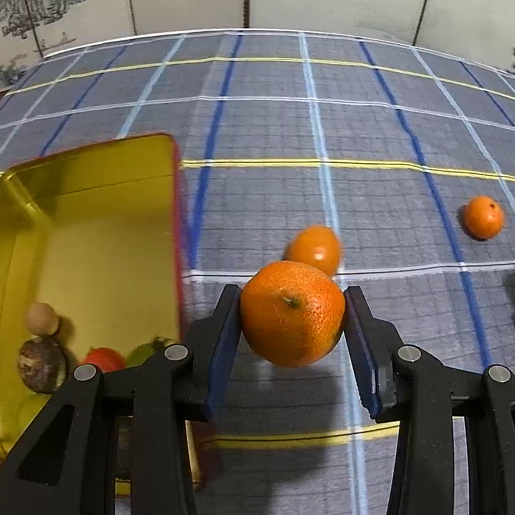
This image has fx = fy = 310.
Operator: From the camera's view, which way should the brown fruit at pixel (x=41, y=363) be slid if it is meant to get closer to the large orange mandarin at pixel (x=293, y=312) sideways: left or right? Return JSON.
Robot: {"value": "right"}
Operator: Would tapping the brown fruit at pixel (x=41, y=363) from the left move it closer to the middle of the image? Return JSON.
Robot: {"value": "yes"}
